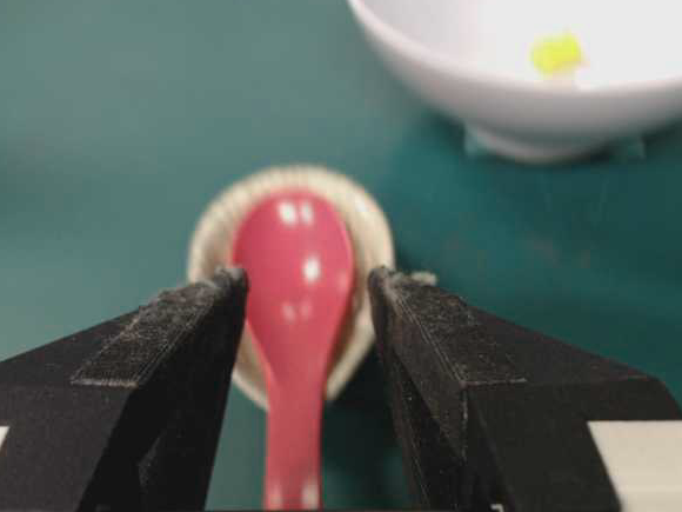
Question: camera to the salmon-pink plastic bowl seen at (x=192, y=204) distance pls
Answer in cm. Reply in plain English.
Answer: I can't spot any salmon-pink plastic bowl.

Question: Locate a spoon and estimate the distance from the camera (cm).
Answer: (x=300, y=276), 22.8 cm

Question: Find the bowl. Give the pixel, then the depth in cm.
Answer: (x=515, y=101), 22.1 cm

Question: Is the point at (x=573, y=85) more in the foreground than the point at (x=568, y=205)? (Y/N)
Answer: Y

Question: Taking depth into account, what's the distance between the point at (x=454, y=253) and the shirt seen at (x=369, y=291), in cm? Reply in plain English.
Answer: I can't tell, because I don't see any shirt.

